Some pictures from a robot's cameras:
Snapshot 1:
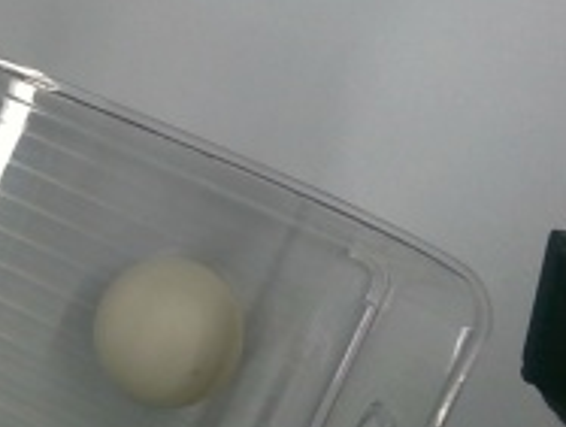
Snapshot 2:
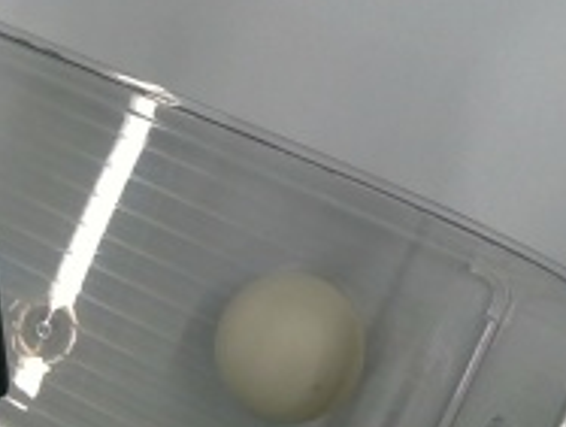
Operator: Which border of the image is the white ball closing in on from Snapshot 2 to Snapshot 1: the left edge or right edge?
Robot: left edge
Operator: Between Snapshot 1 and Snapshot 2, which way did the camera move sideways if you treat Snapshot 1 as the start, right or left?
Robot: left
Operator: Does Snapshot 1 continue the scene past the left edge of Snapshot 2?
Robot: no
